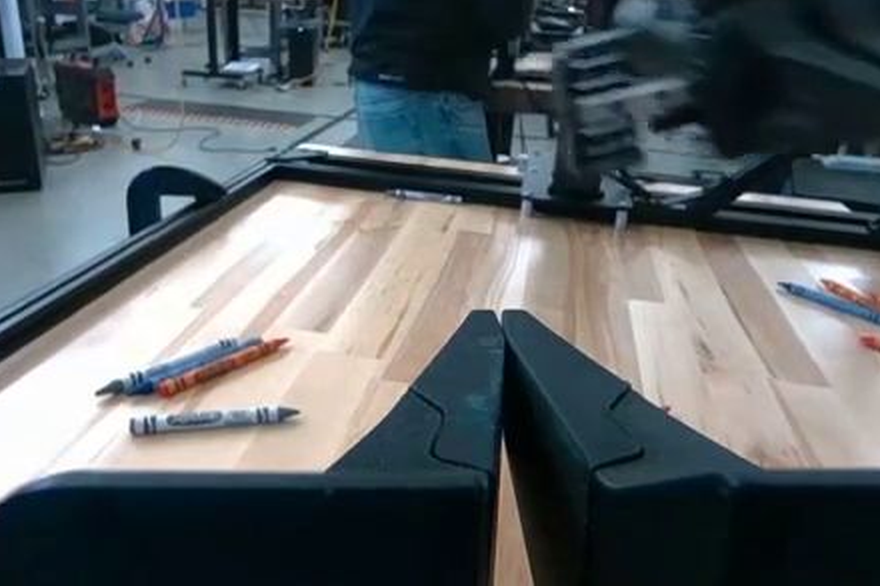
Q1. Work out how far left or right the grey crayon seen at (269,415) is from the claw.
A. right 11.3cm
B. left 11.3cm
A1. B. left 11.3cm

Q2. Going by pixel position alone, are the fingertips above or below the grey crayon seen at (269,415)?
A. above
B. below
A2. A. above

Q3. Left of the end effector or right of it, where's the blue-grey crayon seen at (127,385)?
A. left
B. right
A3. A. left

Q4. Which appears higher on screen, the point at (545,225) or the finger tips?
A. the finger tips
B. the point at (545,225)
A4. B. the point at (545,225)

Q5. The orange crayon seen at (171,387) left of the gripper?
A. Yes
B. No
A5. A. Yes

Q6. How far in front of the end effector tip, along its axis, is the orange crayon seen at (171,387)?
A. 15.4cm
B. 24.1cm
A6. B. 24.1cm

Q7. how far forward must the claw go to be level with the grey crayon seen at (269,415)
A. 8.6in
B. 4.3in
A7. A. 8.6in

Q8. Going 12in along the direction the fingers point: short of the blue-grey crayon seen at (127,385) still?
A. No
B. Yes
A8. A. No

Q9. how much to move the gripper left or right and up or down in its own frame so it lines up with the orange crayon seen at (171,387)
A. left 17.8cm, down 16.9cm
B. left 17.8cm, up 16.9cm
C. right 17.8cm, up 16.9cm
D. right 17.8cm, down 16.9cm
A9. A. left 17.8cm, down 16.9cm

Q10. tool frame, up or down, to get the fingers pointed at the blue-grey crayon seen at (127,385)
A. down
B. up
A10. A. down

